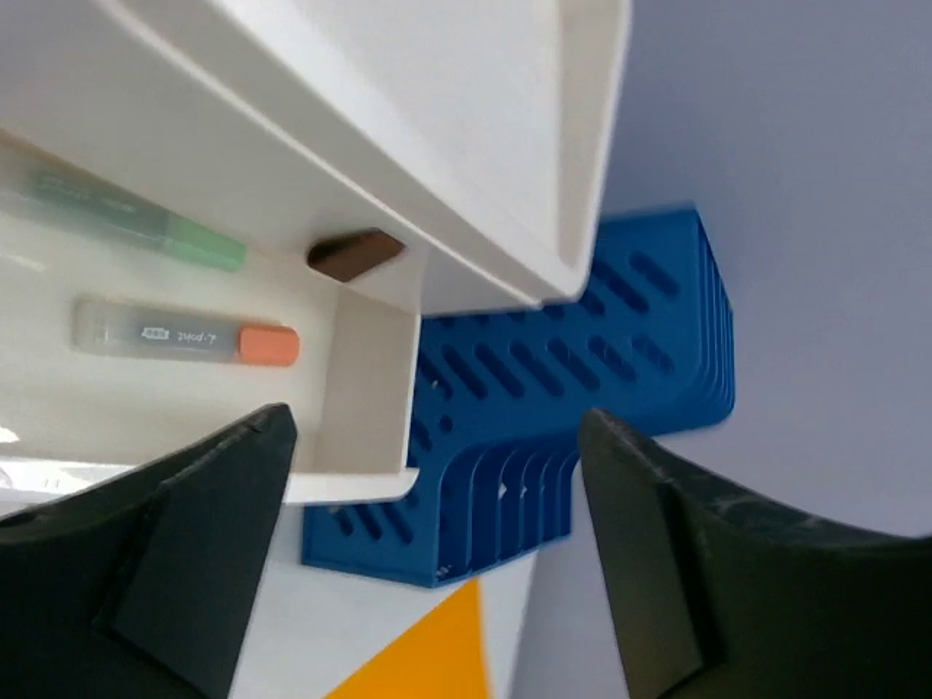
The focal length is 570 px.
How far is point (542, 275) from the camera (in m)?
0.28
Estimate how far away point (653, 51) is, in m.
0.44
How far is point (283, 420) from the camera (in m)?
0.14
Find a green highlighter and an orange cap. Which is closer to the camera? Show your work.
Green highlighter: at (131, 219), depth ≈ 24.9 cm
Orange cap: at (268, 345), depth ≈ 31.1 cm
Compare the depths: 24.9 < 31.1
Closer: green highlighter
